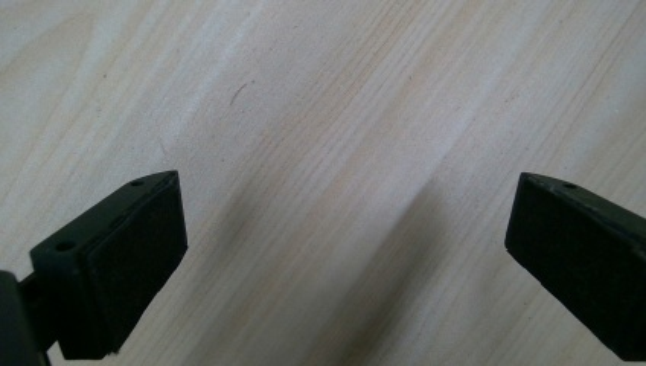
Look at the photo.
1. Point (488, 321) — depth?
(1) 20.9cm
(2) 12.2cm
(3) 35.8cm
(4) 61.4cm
2
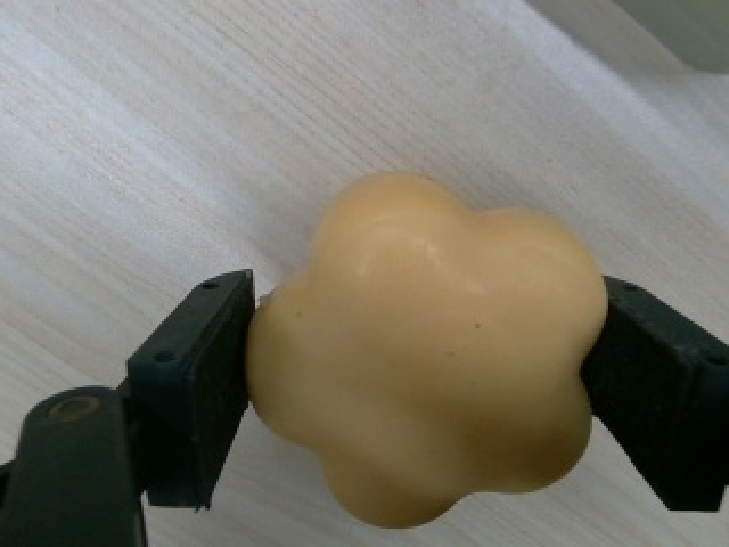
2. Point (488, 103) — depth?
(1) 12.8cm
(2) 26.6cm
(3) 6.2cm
1
